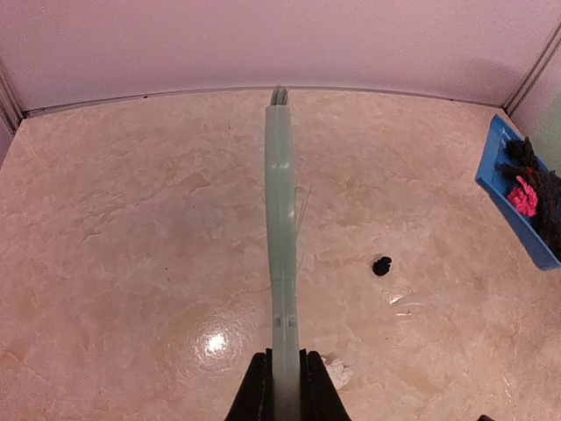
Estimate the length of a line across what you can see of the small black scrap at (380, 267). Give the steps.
Actual size ≈ 2.6 cm
Opposite edges: (374, 273), (390, 258)
Apparent size = √((390 − 374)² + (273 − 258)²) = 22 px
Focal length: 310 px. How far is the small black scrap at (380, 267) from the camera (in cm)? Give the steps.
Distance from the camera = focal length × actual size ÷ apparent size = 310 × 2.6 ÷ 22 = 36.6 cm
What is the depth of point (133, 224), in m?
0.340
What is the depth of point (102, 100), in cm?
47.1
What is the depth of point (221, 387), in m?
0.261
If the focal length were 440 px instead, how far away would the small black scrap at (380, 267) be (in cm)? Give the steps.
Distance from the camera = focal length × actual size ÷ apparent size = 440 × 2.6 ÷ 22 = 52.0 cm
